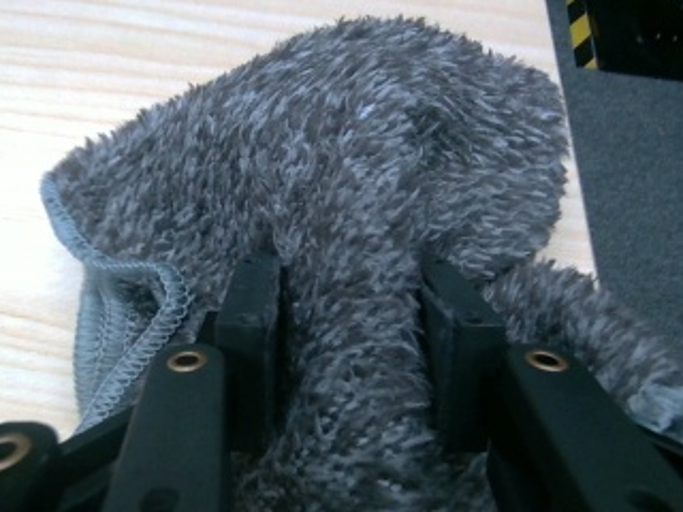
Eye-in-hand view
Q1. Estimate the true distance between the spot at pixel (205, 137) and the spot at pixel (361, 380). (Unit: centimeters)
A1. roughly 6.8 cm

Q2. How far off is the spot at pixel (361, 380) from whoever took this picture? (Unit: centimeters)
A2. Looks like 7.9 cm.

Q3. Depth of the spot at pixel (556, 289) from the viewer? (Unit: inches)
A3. The depth is 4.1 in.

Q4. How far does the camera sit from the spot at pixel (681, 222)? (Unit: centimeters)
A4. I'd estimate 102.4 cm.

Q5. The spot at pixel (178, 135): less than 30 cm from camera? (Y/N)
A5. Y

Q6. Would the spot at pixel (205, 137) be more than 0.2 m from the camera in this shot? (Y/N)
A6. N

